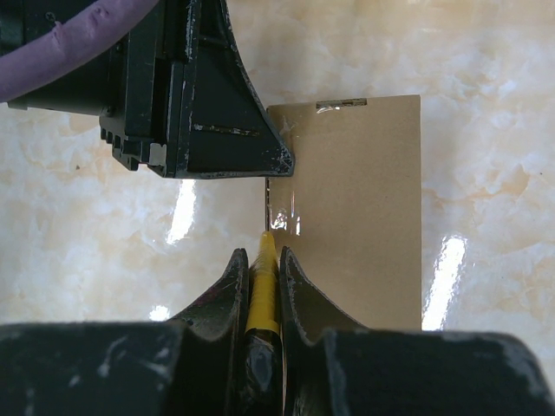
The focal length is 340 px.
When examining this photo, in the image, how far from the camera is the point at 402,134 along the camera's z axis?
0.196 metres

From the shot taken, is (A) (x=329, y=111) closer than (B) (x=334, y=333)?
No

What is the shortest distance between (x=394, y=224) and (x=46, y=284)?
30.6cm

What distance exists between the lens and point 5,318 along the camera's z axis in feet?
1.040

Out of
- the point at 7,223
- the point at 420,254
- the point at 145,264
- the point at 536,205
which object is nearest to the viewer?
the point at 420,254

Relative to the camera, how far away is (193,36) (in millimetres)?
139

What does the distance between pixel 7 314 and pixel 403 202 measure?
1.193 feet

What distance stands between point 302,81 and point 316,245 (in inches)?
5.12

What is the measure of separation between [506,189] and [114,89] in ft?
0.810

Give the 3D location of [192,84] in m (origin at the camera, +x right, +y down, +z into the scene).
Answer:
(-0.036, -0.054, 0.144)

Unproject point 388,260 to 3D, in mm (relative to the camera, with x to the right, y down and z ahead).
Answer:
(66, 30, 203)

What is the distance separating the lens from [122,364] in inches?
1.44

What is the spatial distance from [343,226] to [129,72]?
5.47 inches

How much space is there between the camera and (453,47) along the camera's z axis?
0.238 m

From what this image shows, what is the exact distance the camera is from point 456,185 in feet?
0.782

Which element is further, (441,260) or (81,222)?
(81,222)

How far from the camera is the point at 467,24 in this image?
0.776 ft

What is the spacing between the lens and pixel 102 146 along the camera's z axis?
0.295 metres

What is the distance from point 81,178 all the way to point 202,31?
0.211 metres

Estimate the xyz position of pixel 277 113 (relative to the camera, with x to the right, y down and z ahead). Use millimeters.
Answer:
(0, -61, 213)

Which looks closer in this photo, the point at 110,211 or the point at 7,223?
the point at 110,211

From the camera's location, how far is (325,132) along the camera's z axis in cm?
20.6

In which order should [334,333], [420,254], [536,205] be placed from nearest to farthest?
[334,333] < [420,254] < [536,205]
